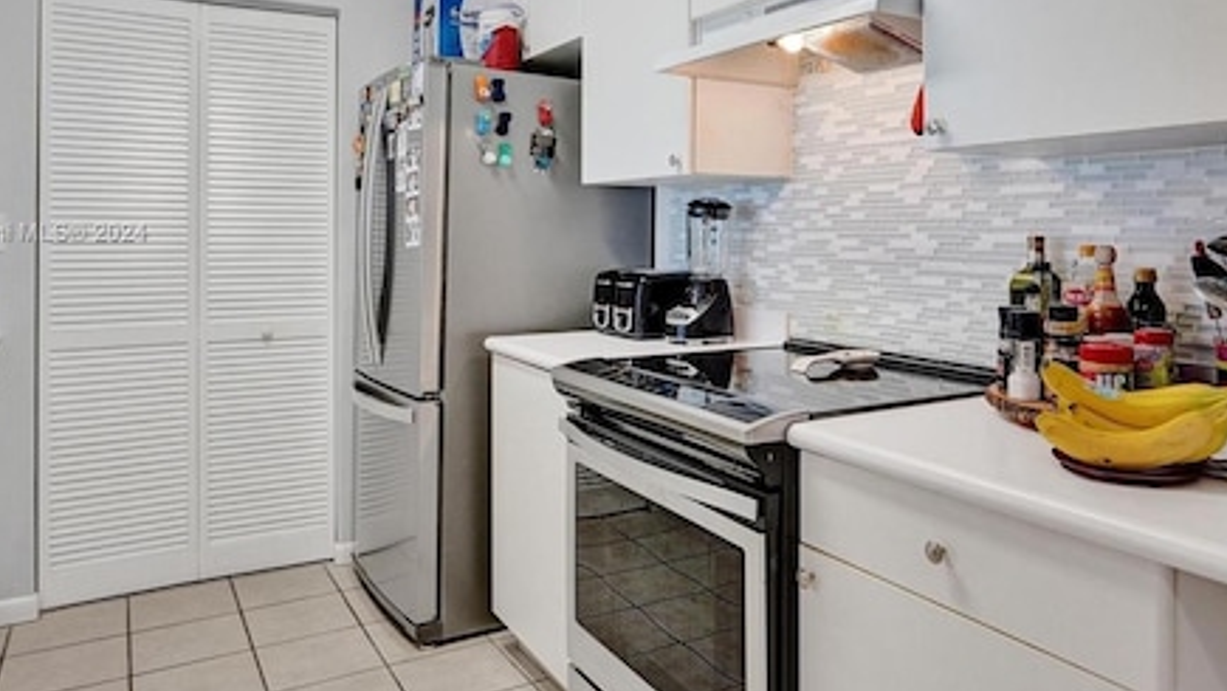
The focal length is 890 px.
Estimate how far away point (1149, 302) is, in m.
1.555
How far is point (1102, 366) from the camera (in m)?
1.407
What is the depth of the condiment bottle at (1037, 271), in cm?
174.6
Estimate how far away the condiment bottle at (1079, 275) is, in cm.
173.1
